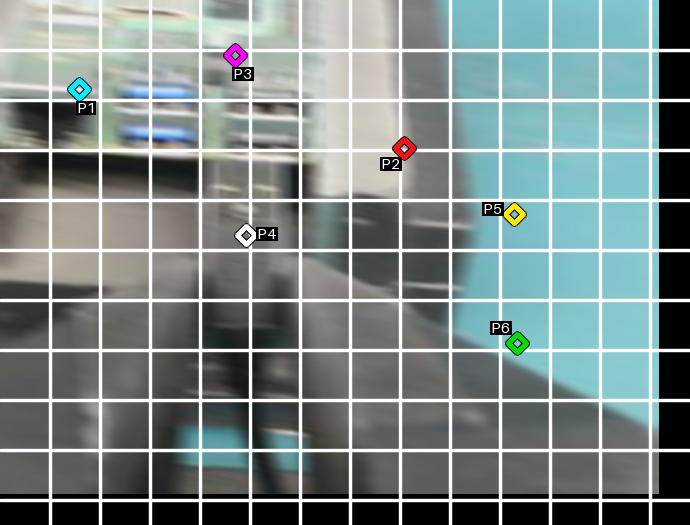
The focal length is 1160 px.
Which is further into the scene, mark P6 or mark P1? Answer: mark P6
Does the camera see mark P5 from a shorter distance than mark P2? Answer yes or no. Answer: No
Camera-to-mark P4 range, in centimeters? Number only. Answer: 16.7
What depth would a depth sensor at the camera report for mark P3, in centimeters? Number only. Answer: 19.9
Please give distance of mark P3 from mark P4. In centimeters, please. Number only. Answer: 4.5
